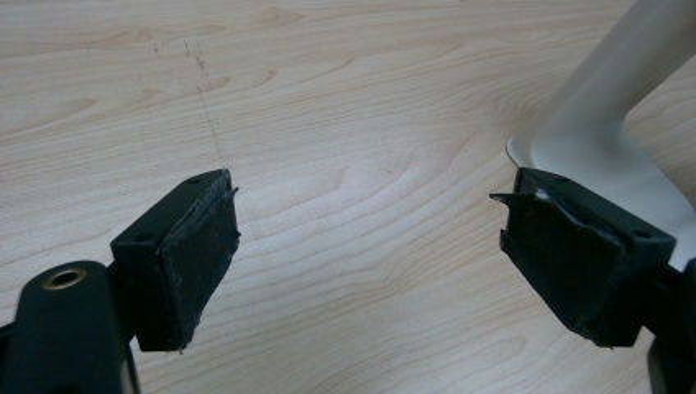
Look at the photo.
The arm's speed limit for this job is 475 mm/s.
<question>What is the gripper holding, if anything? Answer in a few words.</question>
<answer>Nothing, it is empty</answer>
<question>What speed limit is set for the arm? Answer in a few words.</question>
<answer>475 mm/s</answer>
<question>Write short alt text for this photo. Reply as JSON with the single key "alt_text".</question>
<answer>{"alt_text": "A black robot gripper above a light wood-grain surface, with a pale curved stand at the right"}</answer>
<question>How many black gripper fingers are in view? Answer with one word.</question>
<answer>Two</answer>
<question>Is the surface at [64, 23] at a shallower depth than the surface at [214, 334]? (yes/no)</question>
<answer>no</answer>
